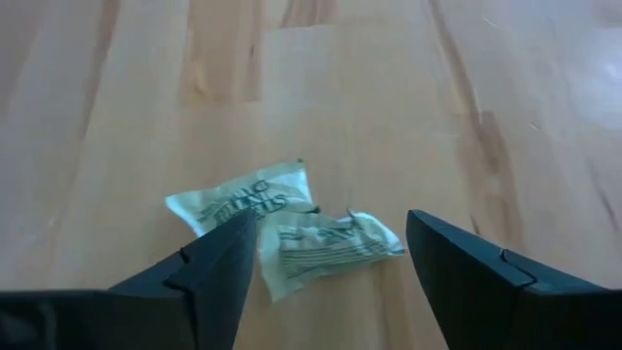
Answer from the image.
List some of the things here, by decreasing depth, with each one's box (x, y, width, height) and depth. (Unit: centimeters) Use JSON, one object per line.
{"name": "light green paper packet", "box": [165, 160, 153, 77], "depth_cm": 13.1}
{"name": "light green paper packet", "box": [258, 212, 146, 89], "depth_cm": 11.7}

